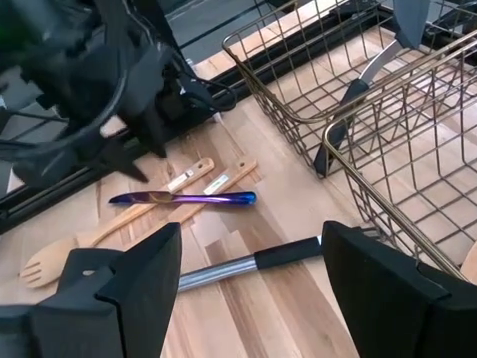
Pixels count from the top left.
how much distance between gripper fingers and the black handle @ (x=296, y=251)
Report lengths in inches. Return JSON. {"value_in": 8.7}
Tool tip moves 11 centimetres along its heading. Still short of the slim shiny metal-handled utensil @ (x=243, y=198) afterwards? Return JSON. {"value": true}
